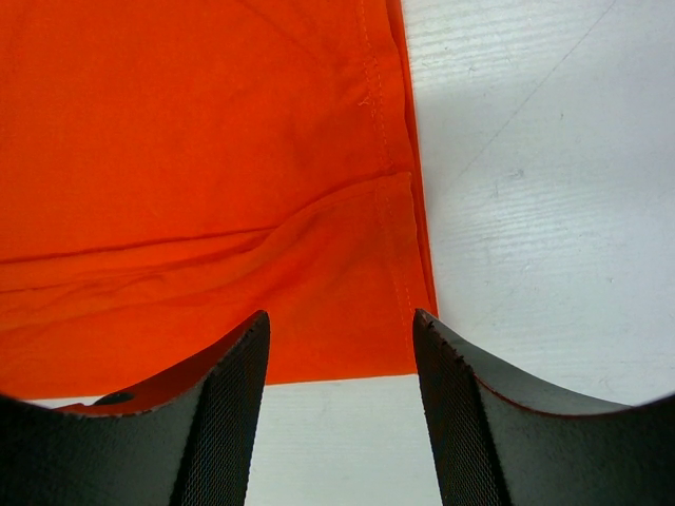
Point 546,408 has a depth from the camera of 6.7 cm.
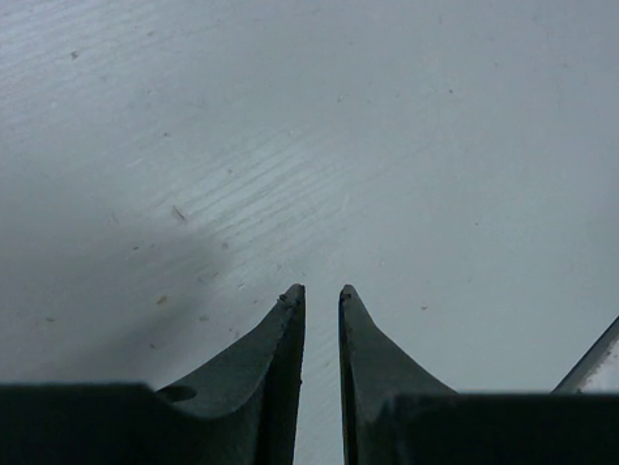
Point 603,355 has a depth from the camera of 32.4 cm.
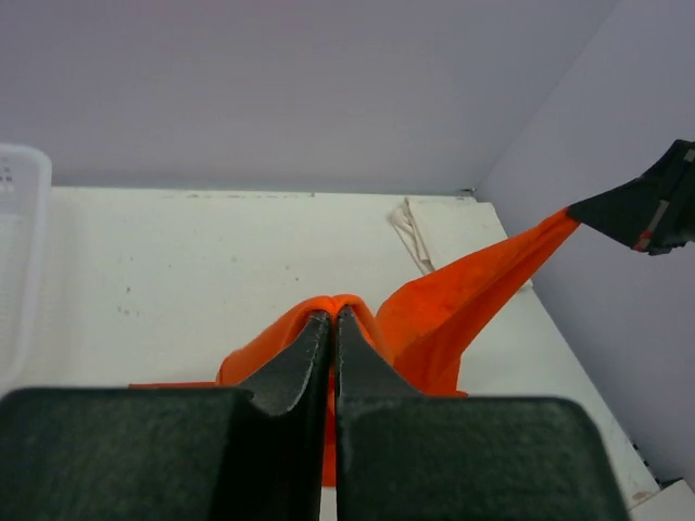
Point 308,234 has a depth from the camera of 78.9 cm.
